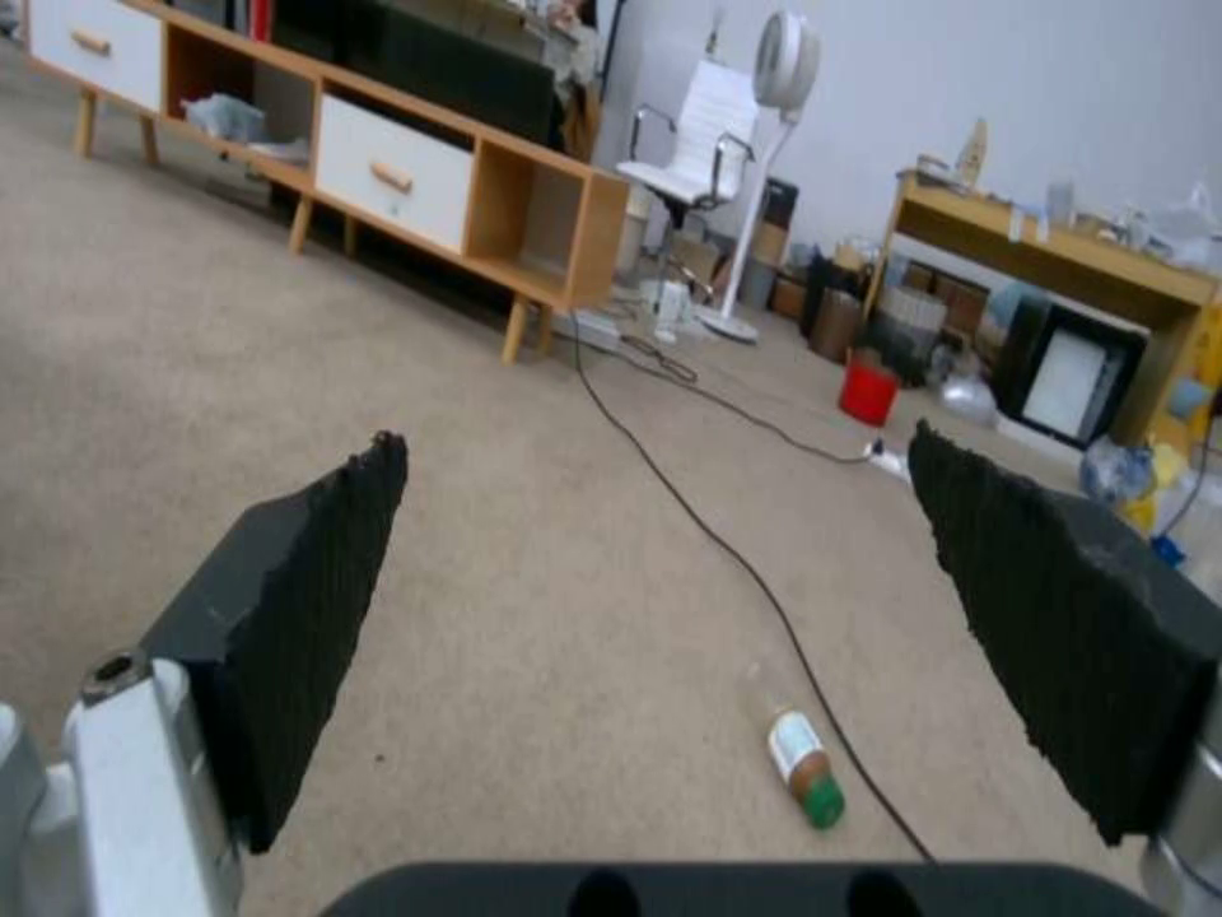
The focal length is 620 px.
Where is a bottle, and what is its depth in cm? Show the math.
Pixel: (803, 769)
Edge pixels: (771, 756), (816, 733)
Span in pixels = √((816 − 771)² + (756 − 733)²) = 51 px
Physical span ≈ 4.9 cm
Depth = focal length × physical span ÷ span in pixels = 620 × 4.9 ÷ 51 = 59.6 cm
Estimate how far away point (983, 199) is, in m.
2.901
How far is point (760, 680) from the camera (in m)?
0.734
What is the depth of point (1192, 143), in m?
3.317
